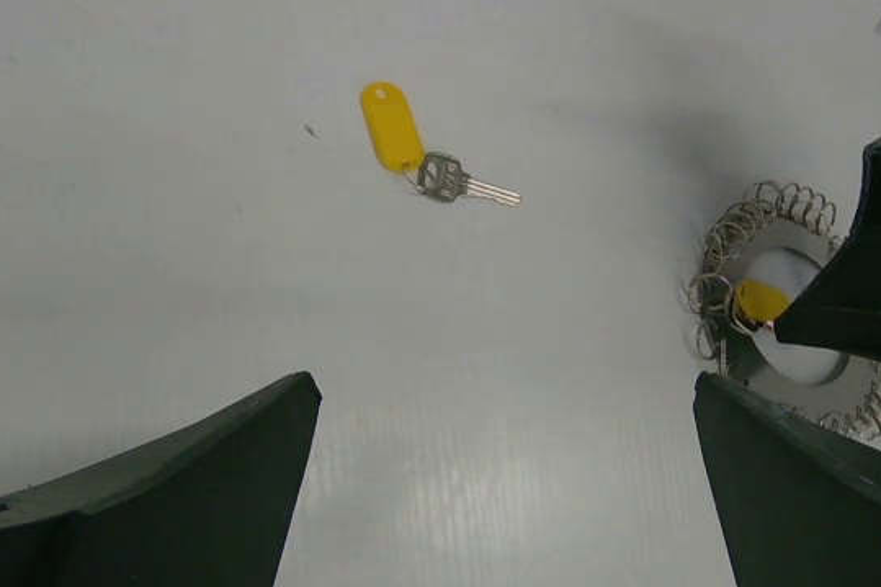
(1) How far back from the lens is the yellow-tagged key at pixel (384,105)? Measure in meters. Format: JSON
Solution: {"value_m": 0.305}
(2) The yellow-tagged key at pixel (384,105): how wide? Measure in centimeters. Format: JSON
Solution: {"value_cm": 2.1}
